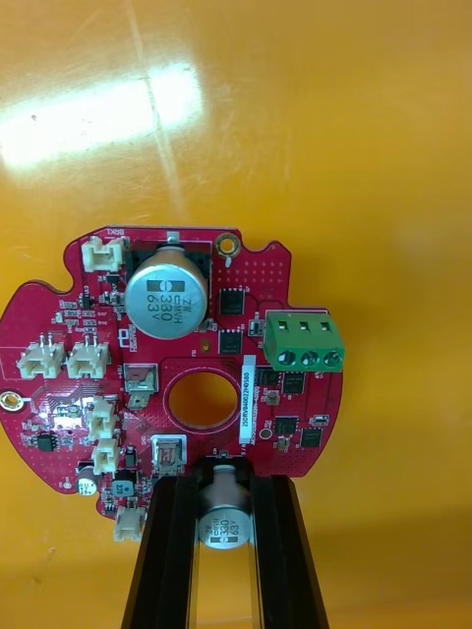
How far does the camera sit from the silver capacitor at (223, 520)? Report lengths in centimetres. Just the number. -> 9.7
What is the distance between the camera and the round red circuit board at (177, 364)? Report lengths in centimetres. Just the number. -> 10.1
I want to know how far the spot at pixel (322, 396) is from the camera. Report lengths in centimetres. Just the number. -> 10.4
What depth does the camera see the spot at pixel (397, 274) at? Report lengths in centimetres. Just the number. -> 11.3
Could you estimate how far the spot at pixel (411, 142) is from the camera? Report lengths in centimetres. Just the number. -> 10.3
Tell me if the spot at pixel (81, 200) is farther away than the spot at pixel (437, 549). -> No
